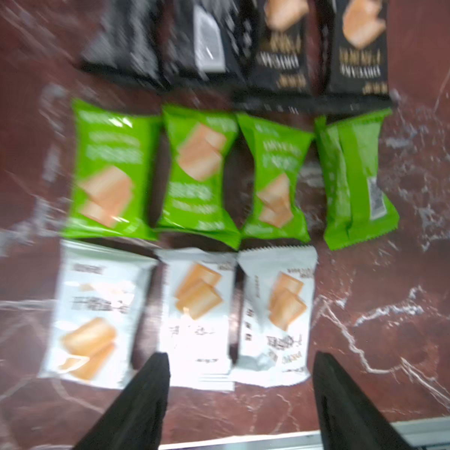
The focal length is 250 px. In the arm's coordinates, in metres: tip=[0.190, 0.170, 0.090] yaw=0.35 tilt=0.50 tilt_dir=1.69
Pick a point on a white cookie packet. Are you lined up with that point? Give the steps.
White cookie packet: pixel (199, 272)
Spot straight below the gripper: (228, 309)
Error right in the picture ≈ -0.018 m
Error up in the picture ≈ 0.023 m
Picture right, in the arm's axes = (cos(yaw), sin(yaw)) = (cos(0.35), sin(0.35)) = (0.939, 0.343)
Picture up, in the arm's axes = (-sin(yaw), cos(yaw)) = (-0.343, 0.939)
Move = error right × picture right + error up × picture up = -0.018 × (0.939, 0.343) + 0.023 × (-0.343, 0.939) = (-0.025, 0.015) m
Goal = tip + move = (0.190, 0.170) + (-0.025, 0.015) = (0.165, 0.185) m
Distance to move = √((-0.025)² + 0.015²) = 0.029 m
Lined up (within 0.02 m)? 0.029 ≥ 0.02, so no
